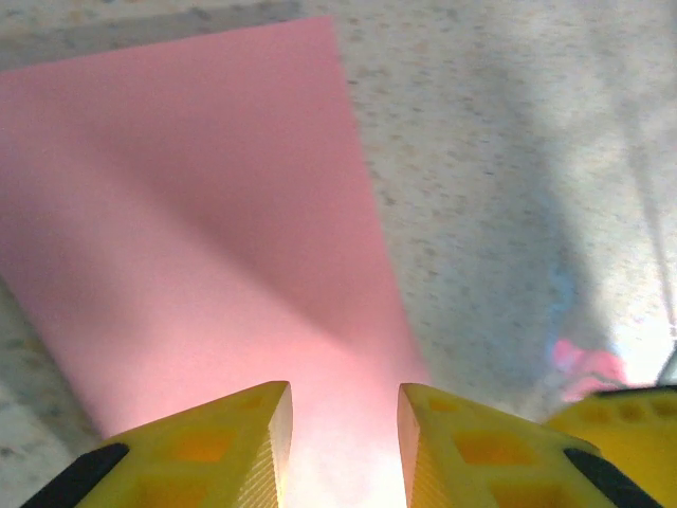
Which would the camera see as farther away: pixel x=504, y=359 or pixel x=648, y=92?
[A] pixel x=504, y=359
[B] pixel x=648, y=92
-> B
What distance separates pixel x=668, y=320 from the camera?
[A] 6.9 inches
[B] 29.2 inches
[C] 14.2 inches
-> C
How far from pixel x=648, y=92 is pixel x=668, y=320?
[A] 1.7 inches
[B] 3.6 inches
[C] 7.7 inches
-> C
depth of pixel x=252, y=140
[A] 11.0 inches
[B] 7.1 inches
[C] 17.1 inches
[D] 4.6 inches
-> D
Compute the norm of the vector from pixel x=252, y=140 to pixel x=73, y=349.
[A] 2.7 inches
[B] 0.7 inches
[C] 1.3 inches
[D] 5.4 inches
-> A
